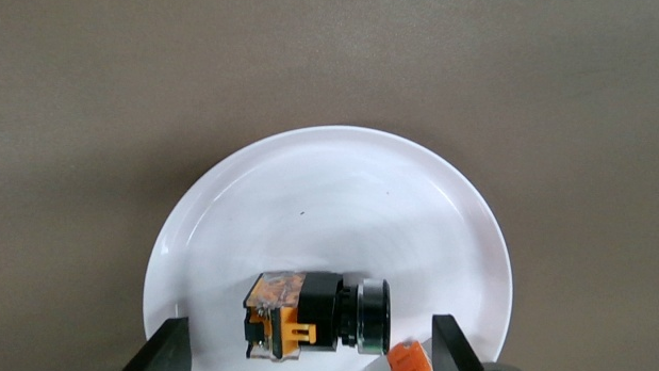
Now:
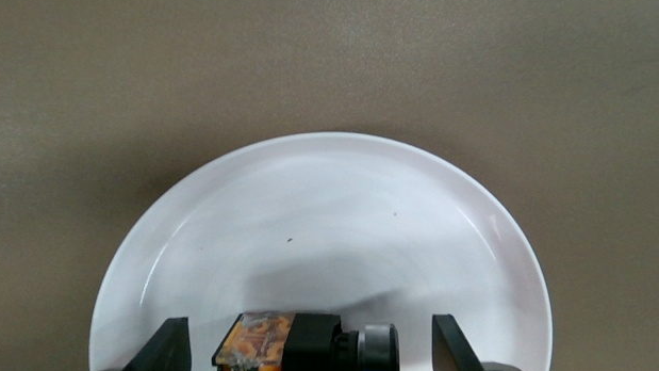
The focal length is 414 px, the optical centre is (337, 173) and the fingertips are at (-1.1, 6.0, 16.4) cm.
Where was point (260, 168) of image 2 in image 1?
[279, 155]
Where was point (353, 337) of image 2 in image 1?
[354, 289]
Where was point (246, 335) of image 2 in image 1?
[268, 287]
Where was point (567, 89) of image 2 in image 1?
[527, 93]
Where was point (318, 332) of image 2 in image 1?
[325, 285]
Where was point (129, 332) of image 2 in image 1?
[172, 286]
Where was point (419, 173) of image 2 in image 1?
[408, 160]
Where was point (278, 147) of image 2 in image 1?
[293, 138]
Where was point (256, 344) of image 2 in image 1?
[276, 293]
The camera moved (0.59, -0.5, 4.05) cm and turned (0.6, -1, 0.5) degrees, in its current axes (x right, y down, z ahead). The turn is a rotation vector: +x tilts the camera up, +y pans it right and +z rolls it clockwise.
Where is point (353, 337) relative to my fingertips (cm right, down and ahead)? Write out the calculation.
Match in image 1: (354, 289)
Lens distortion: small
Without the rotation = (354, 289) rotated by (-0.6, 1, -0.5) degrees = (362, 294)
Parallax in y = 294 - 337 = -43 px
Pixels from centre = 294 - 173 = 121 px
Depth = (focal length * move down - pixels from centre * move ahead) / parallax = (414 * (-0.5) - 121 * 4.05) / (-43) = (-207 - 490.05) / (-43) = -697.05 / (-43) = 16.2 cm
Right of the camera = (x - centre x) * depth / focal length = (353 - 337) * 16.2 / 414 = 0.6 cm
Down from the camera = (y - centre y) * depth / focal length = (337 - 173) * 16.2 / 414 = 6.4 cm
Offset = (right, down, depth) - fingertips = (0.6, 6.4, 16.2) - (-1.1, 6.0, 16.4) = (1.7, 0.4, -0.2) cm
Between the fingers? yes
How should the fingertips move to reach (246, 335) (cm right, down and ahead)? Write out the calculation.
Match in image 1: (268, 287)
Lens distortion: small
Without the rotation = (268, 287) rotated by (-0.6, 1, -0.5) degrees = (276, 292)
Parallax in y = 292 - 335 = -43 px
Pixels from centre = 292 - 173 = 119 px
Depth = (focal length * move down - pixels from centre * move ahead) / parallax = (414 * (-0.5) - 119 * 4.05) / (-43) = (-207 - 481.95) / (-43) = -688.95 / (-43) = 16.0 cm
Right of the camera = (x - centre x) * depth / focal length = (246 - 337) * 16.0 / 414 = -3.5 cm
Down from the camera = (y - centre y) * depth / focal length = (335 - 173) * 16.0 / 414 = 6.3 cm
Offset = (right, down, depth) - fingertips = (-3.5, 6.3, 16.0) - (-1.1, 6.0, 16.4) = (-2.4, 0.3, -0.4) cm
Between the fingers? maybe
